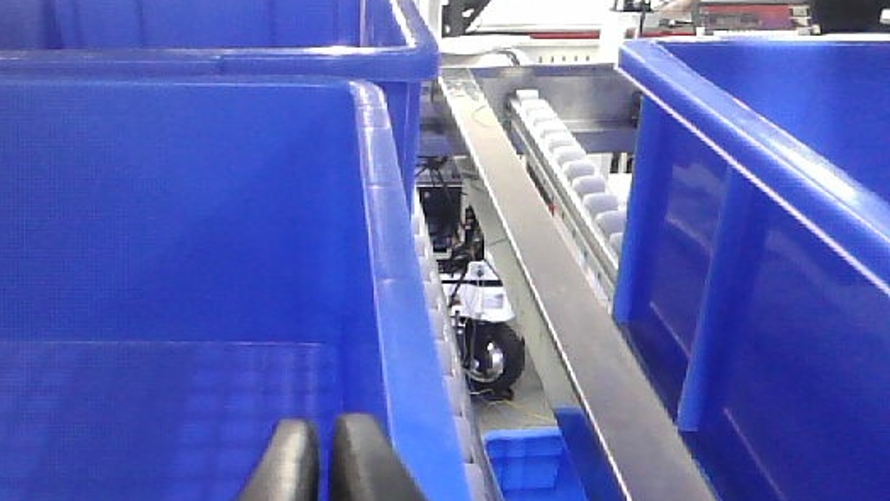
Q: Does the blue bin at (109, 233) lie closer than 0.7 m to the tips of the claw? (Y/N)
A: Y
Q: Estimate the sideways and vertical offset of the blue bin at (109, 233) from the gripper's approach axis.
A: left by 0.112 m and down by 0.080 m
